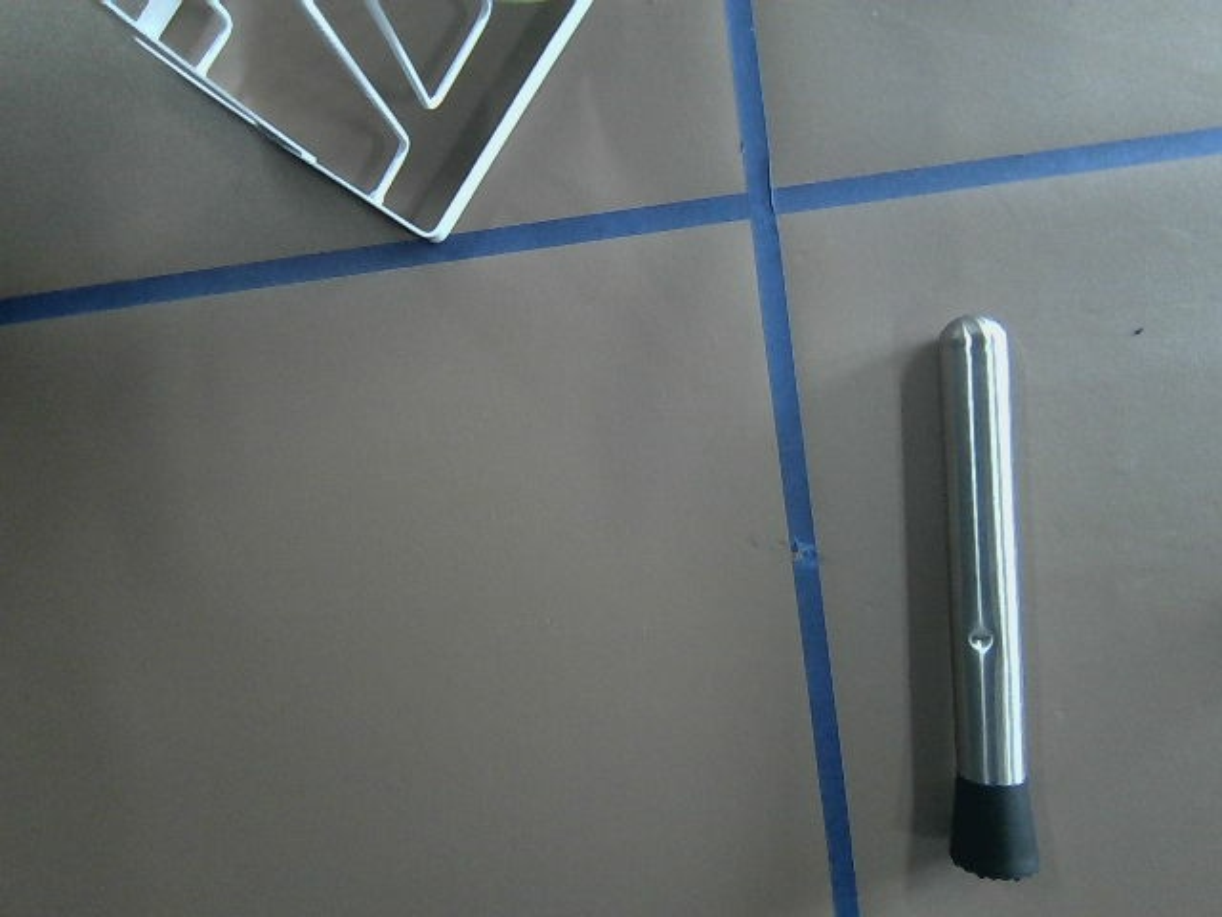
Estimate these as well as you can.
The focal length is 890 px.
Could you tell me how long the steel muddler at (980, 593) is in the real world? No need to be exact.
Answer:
Approximately 0.21 metres.
